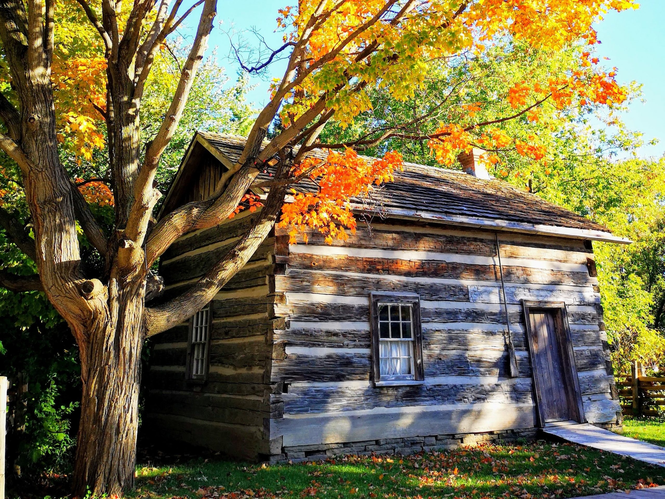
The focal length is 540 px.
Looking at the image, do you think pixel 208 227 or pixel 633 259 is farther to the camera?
pixel 633 259

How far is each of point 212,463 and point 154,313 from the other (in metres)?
3.17

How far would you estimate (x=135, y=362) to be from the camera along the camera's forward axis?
6664 millimetres

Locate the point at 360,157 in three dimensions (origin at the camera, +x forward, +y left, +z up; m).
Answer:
(9.63, -0.50, 1.66)

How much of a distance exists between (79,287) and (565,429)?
9.60 metres

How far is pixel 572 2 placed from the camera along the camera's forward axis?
24.6 feet

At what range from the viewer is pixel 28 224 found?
9.46m

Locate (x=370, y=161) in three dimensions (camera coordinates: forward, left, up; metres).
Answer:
(12.41, -0.87, 2.03)

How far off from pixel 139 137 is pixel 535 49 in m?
19.9

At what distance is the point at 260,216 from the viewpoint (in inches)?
316

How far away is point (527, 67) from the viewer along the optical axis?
911 inches

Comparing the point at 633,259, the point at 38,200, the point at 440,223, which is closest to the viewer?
the point at 38,200

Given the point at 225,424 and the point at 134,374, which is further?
the point at 225,424

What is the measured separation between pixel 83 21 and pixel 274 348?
24.7ft

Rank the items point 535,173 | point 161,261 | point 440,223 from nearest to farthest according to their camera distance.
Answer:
point 440,223, point 161,261, point 535,173

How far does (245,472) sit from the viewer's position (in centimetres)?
775

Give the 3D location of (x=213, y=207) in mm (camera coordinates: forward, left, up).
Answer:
(7145, 1586, 562)

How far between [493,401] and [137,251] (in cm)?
752

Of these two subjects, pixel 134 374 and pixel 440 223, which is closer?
pixel 134 374

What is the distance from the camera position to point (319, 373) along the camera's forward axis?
8969 mm

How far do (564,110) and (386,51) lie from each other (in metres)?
19.4

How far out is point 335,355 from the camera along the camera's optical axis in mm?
9180

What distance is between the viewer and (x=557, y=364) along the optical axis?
11.6 meters
